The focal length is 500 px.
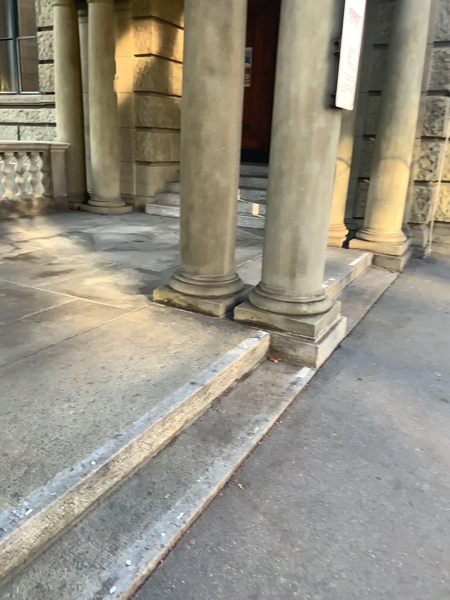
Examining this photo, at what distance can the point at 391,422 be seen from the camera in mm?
2631

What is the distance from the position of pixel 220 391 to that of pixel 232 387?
111 millimetres

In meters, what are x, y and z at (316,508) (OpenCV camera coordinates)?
(0.37, 0.86, 1.99)

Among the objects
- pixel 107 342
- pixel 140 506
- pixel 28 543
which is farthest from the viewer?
pixel 107 342

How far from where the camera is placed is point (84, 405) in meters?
2.24

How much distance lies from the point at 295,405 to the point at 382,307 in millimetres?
1949

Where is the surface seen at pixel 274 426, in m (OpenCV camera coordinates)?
(0.25, 0.67, 2.51)

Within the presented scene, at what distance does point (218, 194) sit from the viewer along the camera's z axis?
3.40m

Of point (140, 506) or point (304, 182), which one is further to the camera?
point (304, 182)

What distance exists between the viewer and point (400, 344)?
3609mm

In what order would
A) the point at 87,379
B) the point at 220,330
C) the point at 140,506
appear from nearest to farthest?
the point at 140,506
the point at 87,379
the point at 220,330

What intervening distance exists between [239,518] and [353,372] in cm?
148

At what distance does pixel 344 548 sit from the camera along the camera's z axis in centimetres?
181

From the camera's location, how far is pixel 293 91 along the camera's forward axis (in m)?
2.94

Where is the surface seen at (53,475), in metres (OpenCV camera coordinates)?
(-0.61, 0.65, 1.78)

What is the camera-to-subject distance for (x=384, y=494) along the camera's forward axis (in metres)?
2.10

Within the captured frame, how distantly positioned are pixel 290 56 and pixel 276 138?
1.51 feet

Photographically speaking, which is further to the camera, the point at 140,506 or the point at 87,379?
the point at 87,379

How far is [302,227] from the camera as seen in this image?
3146 mm

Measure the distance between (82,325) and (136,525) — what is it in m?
1.60

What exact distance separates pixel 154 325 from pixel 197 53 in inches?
68.2

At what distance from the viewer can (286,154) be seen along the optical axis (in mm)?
3057
